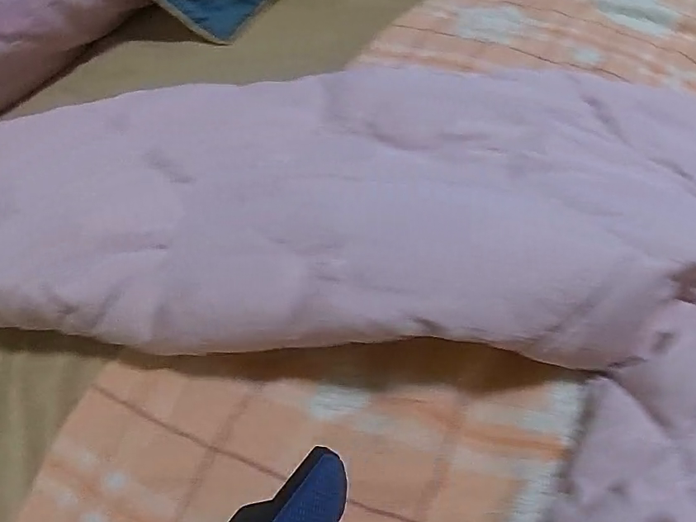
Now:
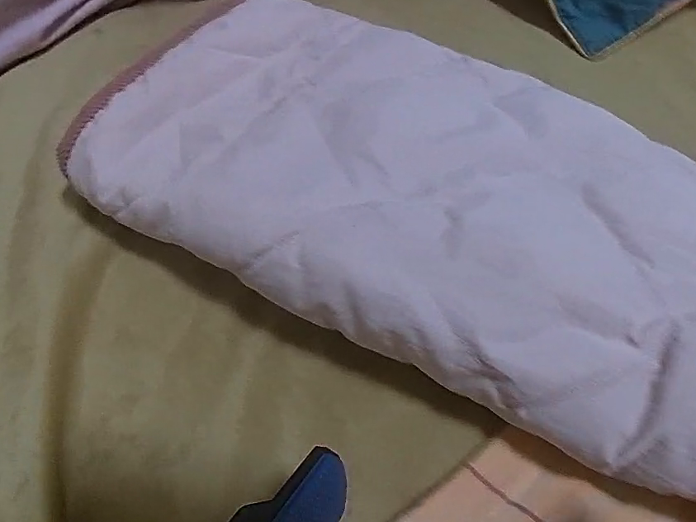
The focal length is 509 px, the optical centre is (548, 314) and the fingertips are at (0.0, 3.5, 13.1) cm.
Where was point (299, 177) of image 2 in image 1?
out of view
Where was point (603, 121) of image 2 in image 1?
[189, 94]
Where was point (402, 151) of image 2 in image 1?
[33, 194]
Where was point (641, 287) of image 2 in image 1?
[178, 203]
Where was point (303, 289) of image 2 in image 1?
out of view
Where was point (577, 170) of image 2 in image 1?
[148, 143]
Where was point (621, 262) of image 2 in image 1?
[165, 192]
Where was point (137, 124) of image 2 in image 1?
out of view
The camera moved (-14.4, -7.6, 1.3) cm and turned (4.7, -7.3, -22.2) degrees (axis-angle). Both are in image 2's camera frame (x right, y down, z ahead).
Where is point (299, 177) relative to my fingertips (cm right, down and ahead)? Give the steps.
Same point in image 1: out of view, so can't triangulate
Estimated depth: about 15.0 cm
Right of the camera: about -8.3 cm
Down from the camera: about -4.5 cm
Offset = (right, down, depth) - fingertips = (-8.3, -4.5, 15.0) - (0.0, 3.5, 13.1) = (-8.3, -8.0, 1.9) cm
Between the fingers? no
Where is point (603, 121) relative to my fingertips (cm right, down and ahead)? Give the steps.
Same point in image 1: (189, 94)
Lens distortion: too large to triangulate
Estimated depth: about 22.3 cm
Right of the camera: about 2.5 cm
Down from the camera: about -8.9 cm
Offset = (right, down, depth) - fingertips = (2.5, -8.9, 22.3) - (0.0, 3.5, 13.1) = (2.5, -12.4, 9.2) cm
Between the fingers? no
